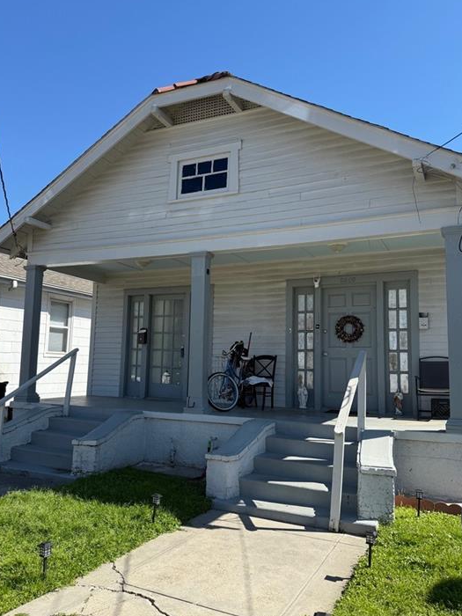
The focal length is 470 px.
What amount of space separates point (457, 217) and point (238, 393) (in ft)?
12.9

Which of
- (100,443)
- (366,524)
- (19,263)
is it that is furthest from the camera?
(19,263)

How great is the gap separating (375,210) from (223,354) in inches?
148

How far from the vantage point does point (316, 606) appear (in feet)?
9.63

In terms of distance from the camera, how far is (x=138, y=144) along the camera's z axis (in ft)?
25.5

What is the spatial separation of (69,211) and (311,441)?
5.56 m

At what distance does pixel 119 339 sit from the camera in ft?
32.4

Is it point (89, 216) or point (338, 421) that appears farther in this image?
point (89, 216)

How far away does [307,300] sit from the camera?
836 centimetres

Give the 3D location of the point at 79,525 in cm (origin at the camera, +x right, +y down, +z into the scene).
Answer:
(-133, 191, 410)

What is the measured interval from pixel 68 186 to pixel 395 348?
5909mm

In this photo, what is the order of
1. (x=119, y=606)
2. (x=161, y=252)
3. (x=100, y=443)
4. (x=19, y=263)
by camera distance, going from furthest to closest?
1. (x=19, y=263)
2. (x=161, y=252)
3. (x=100, y=443)
4. (x=119, y=606)

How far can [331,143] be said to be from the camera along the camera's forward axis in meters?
6.33

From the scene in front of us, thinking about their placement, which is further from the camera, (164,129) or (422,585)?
(164,129)

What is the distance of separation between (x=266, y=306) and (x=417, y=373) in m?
2.82

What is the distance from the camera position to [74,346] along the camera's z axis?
13.1 meters

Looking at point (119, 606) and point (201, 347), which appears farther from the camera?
point (201, 347)

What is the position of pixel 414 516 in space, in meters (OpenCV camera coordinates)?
(1.83, 2.07, 4.66)

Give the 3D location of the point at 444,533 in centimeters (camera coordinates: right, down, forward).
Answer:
(187, 198, 411)

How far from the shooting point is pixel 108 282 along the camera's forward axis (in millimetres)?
10118

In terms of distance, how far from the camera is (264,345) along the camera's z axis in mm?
8559

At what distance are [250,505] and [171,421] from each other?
2229mm

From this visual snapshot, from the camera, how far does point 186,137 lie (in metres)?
7.48
